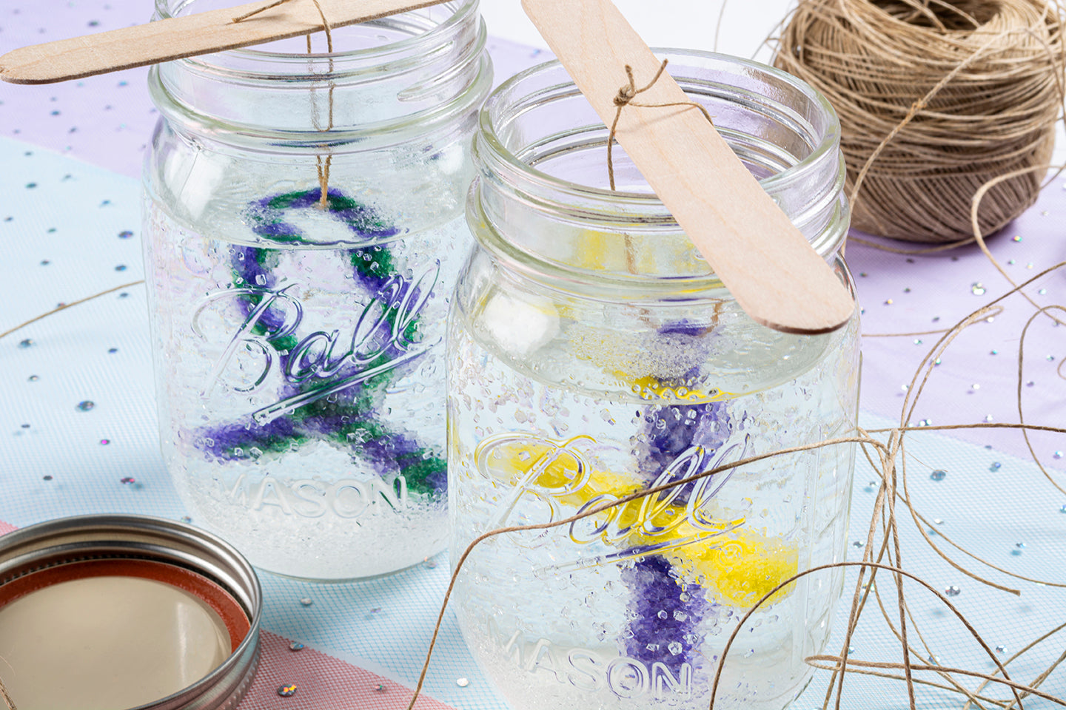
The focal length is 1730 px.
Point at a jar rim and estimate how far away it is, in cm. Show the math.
Location: (648, 198)
Edge pixels: (485, 140), (837, 121)
Size in the image = √((837 - 485)² + (140 - 121)²) = 353 px
Physical size ≈ 6.8 cm
Distance = focal length × physical size / size in the image = 1730 × 6.8 / 353 = 33.3 cm
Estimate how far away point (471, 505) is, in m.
0.375
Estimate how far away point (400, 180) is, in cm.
39.6
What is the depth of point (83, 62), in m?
0.365
